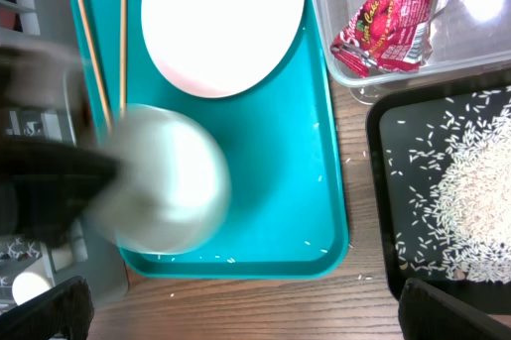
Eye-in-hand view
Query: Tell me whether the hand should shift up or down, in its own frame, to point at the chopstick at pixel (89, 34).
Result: In the gripper frame, pointing straight at the chopstick at pixel (89, 34) requires the gripper to move up.
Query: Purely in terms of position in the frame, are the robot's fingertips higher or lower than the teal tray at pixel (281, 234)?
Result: The robot's fingertips are lower in the frame.
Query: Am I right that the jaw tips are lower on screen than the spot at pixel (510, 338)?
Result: Nope.
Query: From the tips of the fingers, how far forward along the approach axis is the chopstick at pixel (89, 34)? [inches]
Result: 14.7 in from the fingertips.
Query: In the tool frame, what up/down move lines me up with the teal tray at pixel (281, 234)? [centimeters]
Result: In the end effector's frame, the vertical correction needed to align with the teal tray at pixel (281, 234) is 13.2 cm down.
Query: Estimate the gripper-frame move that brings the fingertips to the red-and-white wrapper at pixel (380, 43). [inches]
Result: Move 3.5 in to the right, 2.5 in up and 6.3 in forward.
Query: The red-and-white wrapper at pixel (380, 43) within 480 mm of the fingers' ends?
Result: Yep.
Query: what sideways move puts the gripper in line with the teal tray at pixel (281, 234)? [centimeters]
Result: 3.9 cm to the right, roughly.
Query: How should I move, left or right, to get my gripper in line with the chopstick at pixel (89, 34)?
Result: Left!
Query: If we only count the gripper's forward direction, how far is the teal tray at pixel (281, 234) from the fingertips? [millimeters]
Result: 224 mm or so.
